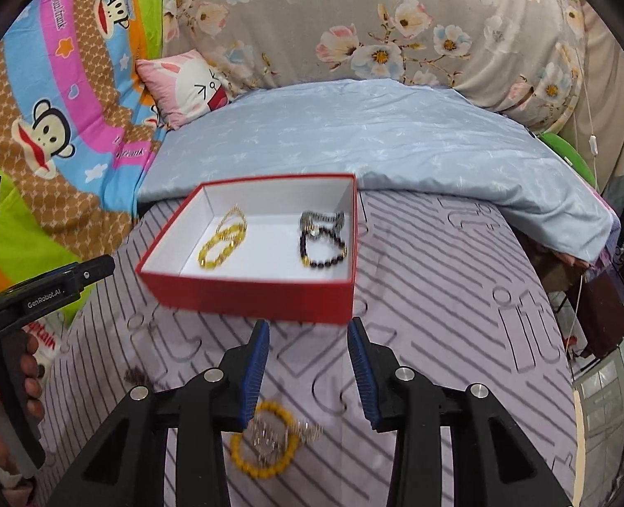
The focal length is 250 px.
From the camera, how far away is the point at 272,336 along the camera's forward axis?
0.237 meters

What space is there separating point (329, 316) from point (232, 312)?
0.325 ft

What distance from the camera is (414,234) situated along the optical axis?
0.318m

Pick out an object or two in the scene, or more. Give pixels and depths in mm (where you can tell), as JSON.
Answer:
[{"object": "yellow bead bracelet", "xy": [261, 444]}, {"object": "silver chain", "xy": [282, 434]}, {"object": "light blue quilt", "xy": [369, 139], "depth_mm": 486}]

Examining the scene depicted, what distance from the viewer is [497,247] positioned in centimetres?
28.9

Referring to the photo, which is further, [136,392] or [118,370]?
[118,370]

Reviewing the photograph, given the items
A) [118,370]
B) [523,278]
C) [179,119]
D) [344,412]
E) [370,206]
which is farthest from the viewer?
[179,119]

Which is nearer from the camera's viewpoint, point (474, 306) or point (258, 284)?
point (258, 284)

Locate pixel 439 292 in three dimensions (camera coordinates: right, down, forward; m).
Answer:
(0.139, 0.041, 0.251)

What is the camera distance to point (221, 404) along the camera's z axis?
0.065 meters

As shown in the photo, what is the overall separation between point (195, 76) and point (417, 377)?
3.663ft

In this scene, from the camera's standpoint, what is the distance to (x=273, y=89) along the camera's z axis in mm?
924

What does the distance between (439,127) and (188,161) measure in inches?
24.57

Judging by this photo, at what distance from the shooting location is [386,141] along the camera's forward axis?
47.5 cm

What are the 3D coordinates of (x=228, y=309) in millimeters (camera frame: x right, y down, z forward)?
(-85, 56, 246)

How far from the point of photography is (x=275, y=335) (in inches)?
9.34

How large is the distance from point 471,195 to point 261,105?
78.2cm

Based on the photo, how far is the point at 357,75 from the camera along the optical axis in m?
0.899
